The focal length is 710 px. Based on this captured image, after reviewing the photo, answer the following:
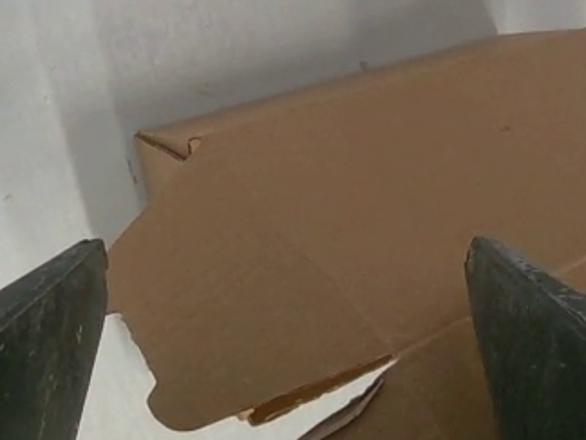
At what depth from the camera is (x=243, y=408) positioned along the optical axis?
165mm

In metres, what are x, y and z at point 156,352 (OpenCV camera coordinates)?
(-0.034, 0.033, 0.179)

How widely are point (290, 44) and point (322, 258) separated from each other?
11.2 centimetres

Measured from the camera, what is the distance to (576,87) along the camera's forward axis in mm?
253

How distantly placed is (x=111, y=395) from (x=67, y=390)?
14.8 centimetres

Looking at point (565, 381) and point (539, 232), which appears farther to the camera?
point (539, 232)

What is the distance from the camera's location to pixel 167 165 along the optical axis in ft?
0.742

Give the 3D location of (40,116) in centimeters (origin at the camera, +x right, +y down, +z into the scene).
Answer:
(-8.2, -3.3, 22.6)

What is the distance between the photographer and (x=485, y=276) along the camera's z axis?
13.7 centimetres

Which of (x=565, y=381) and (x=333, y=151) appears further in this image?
(x=333, y=151)

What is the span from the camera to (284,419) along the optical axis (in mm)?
312

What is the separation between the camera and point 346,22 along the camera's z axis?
277 mm

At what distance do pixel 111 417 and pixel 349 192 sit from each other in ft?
0.437

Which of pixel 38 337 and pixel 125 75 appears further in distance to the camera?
pixel 125 75

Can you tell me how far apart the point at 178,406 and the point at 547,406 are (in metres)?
0.091

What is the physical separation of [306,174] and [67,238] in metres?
0.090

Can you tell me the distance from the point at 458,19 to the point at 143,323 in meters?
0.202

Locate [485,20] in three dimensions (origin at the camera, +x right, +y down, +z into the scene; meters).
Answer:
(0.088, -0.090, 0.313)

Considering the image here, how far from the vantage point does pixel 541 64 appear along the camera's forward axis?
26.5 centimetres

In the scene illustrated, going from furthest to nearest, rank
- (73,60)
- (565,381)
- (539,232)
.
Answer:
(73,60) > (539,232) > (565,381)

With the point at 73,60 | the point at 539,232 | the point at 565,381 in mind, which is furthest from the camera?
the point at 73,60

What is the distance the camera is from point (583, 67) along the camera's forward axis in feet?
0.868

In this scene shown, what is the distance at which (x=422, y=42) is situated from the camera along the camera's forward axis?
0.981 ft
